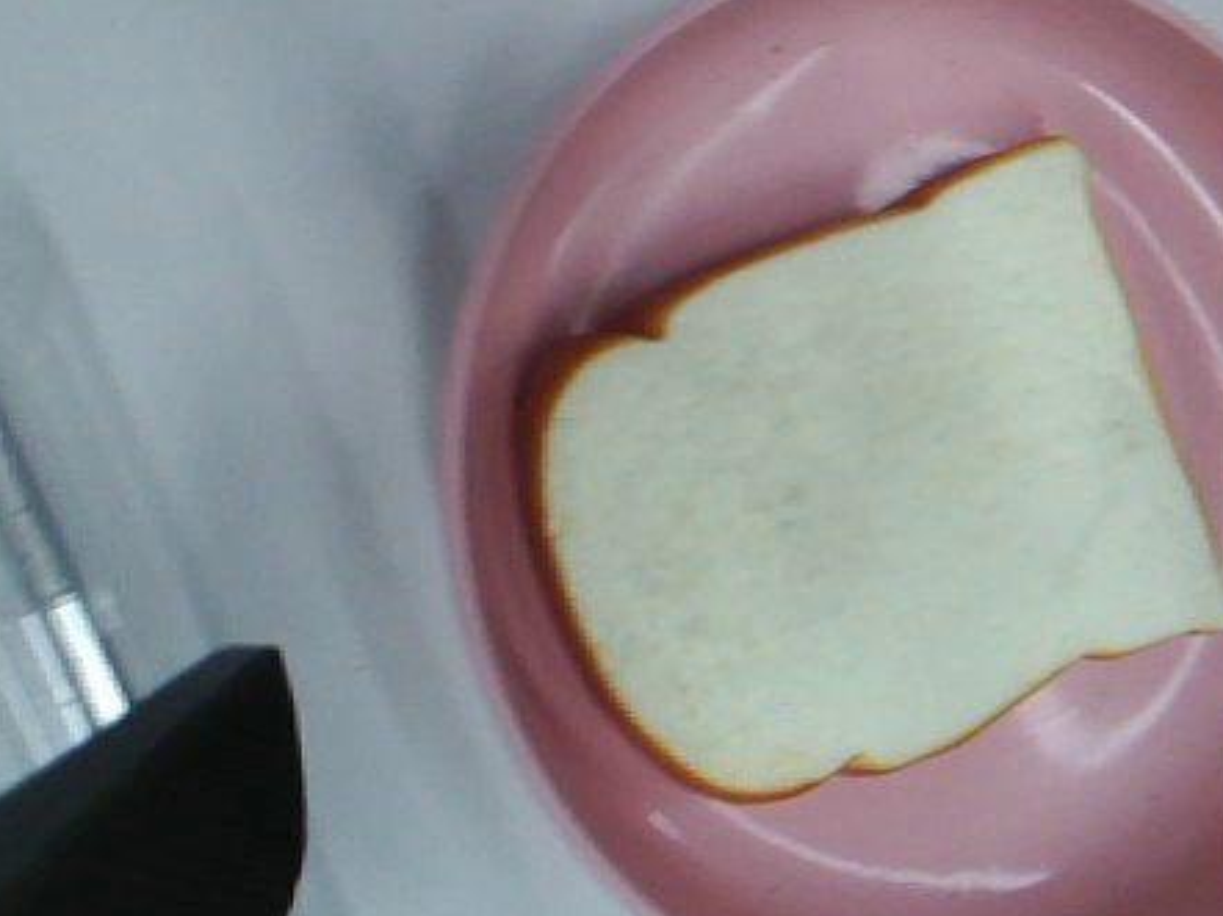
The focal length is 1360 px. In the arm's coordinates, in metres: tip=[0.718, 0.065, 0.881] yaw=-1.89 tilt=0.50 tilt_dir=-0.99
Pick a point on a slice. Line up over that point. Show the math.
Slice: at (864, 480)
Going straight down, the gripper lands at: (517, 560)
Offset right in the picture ≈ 0.065 m
Offset up in the picture ≈ 0.015 m
Picture right, in the arm's axes = (cos(yaw), sin(yaw)) = (cos(-1.89), sin(-1.89)) = (-0.314, -0.949)
Picture up, in the arm's axes = (-sin(yaw), cos(yaw)) = (0.949, -0.314)
Move = offset right × picture right + offset up × picture up = 0.065 × (-0.314, -0.949) + 0.015 × (0.949, -0.314) = (-0.006, -0.066) m
Goal = tip + move = (0.718, 0.065) + (-0.006, -0.066) = (0.712, -0.001) m
Distance to move = √((-0.006)² + (-0.066)²) = 0.066 m
Lined up before moving (within 0.02 m)? 0.066 ≥ 0.02, so no
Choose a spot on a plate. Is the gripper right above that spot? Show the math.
Plate: at (1030, 878)
Going straight down, the gripper lands at: (517, 560)
Offset right in the picture ≈ 0.110 m
Offset up in the picture ≈ -0.069 m
Picture right, in the arm's axes = (cos(yaw), sin(yaw)) = (cos(-1.89), sin(-1.89)) = (-0.314, -0.949)
Picture up, in the arm's axes = (-sin(yaw), cos(yaw)) = (0.949, -0.314)
Move = offset right × picture right + offset up × picture up = 0.110 × (-0.314, -0.949) + (-0.069) × (0.949, -0.314) = (-0.100, -0.083) m
Goal = tip + move = (0.718, 0.065) + (-0.100, -0.083) = (0.618, -0.018) m
Distance to move = √((-0.100)² + (-0.083)²) = 0.130 m
Lined up (within 0.02 m)? 0.130 ≥ 0.02, so no
